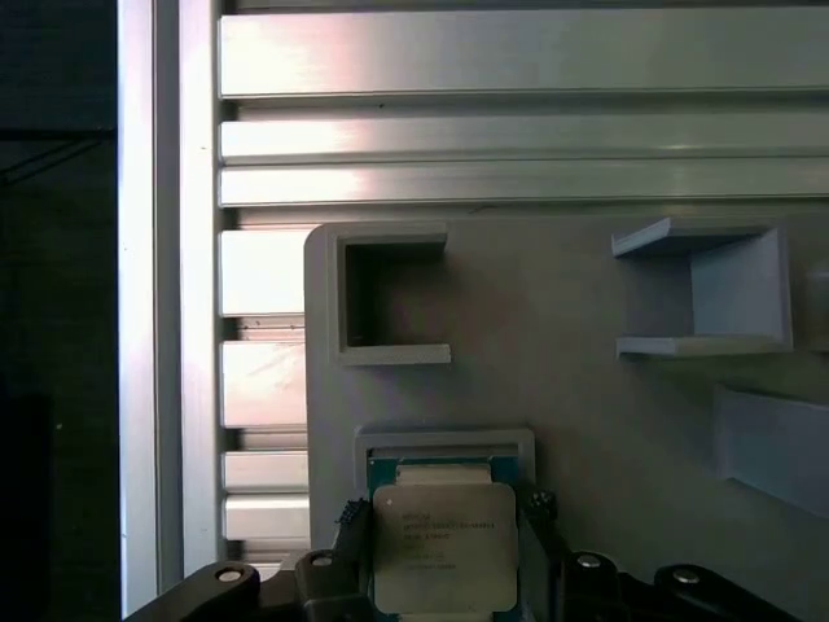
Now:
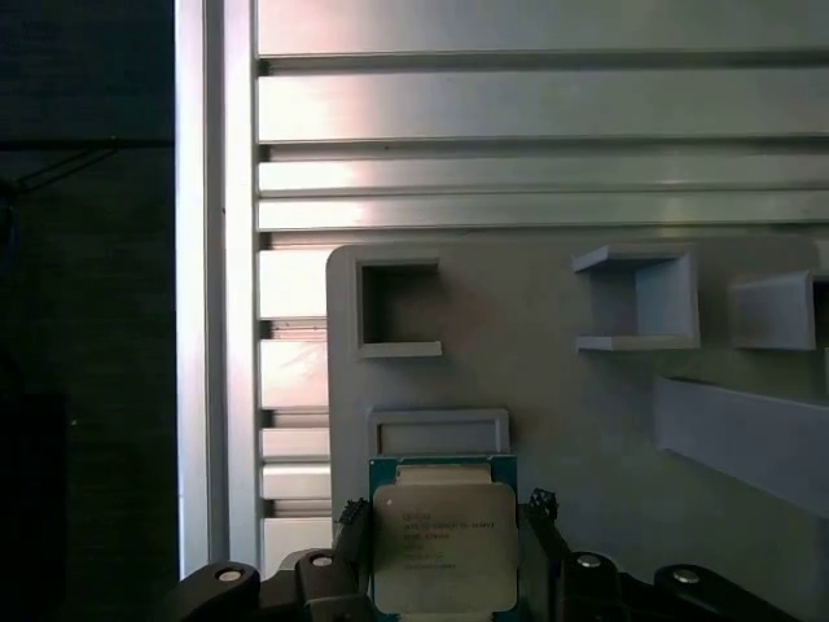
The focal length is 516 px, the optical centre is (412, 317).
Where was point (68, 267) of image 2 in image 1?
[53, 264]
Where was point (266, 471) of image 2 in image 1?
[229, 504]
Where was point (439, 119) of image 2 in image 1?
[446, 68]
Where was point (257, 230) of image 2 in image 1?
[219, 204]
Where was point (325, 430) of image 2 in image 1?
[303, 454]
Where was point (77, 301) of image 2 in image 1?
[62, 299]
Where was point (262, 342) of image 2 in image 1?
[225, 344]
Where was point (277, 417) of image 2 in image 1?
[245, 438]
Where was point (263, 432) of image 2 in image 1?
[226, 456]
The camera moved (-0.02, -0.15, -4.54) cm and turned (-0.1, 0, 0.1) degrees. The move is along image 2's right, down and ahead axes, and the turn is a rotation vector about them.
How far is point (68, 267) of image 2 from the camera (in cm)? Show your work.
In image 1: (53, 264)
Lens distortion: small
With the camera's turn undone = (53, 264) rotated by (0.1, 0, -0.1) degrees = (53, 264)
Shift in x = 53 - 68 = -15 px
Pixels from centre = 53 - 412 = -359 px
Depth = (focal length * move right - pixels from centre * move ahead) / shift = (516 * (-0.02) - (-359) * (-4.54)) / (-15) = (-10.32 - 1629.86) / (-15) = -1640.18 / (-15) = 109.3 cm
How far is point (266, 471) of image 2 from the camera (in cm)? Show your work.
In image 1: (229, 504)
Lens distortion: small
With the camera's turn undone = (229, 504) rotated by (0.1, 0, -0.1) degrees = (229, 503)
Shift in x = 229 - 266 = -37 px
Pixels from centre = 229 - 412 = -183 px
Depth = (focal length * move right - pixels from centre * move ahead) / shift = (516 * (-0.02) - (-183) * (-4.54)) / (-37) = (-10.32 - 830.82) / (-37) = -841.14 / (-37) = 22.7 cm
